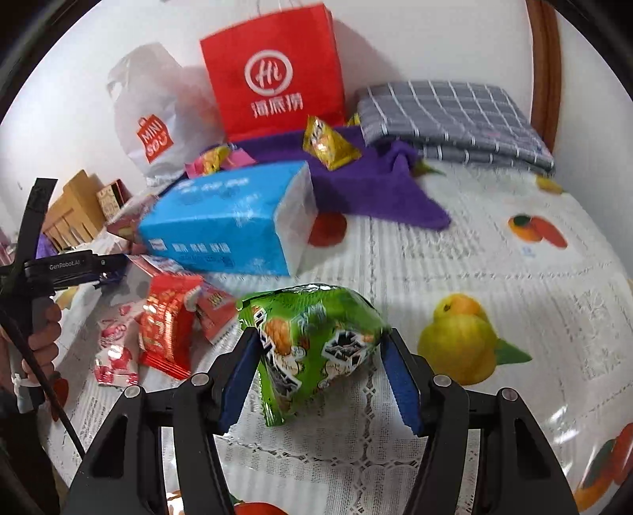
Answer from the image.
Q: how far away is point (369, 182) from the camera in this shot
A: approximately 20.0 cm
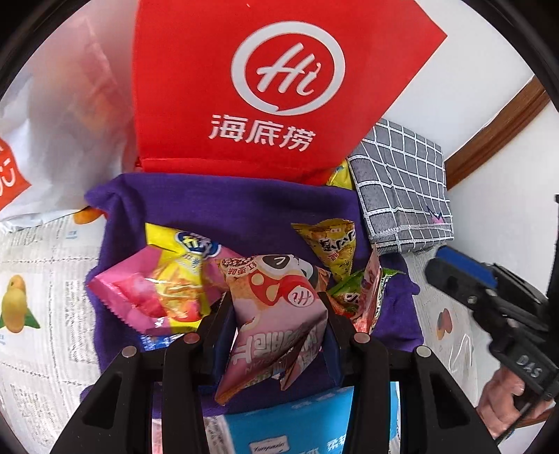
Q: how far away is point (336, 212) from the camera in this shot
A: approximately 26.4 cm
